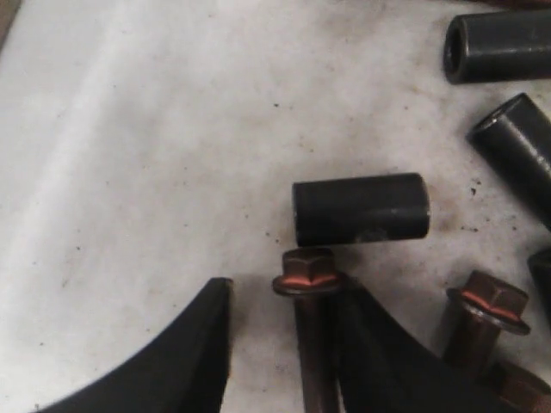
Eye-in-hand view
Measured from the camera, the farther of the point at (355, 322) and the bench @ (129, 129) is the bench @ (129, 129).
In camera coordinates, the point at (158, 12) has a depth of 0.13 m.
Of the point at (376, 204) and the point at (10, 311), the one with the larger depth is the point at (10, 311).
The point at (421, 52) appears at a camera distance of 0.12 m.
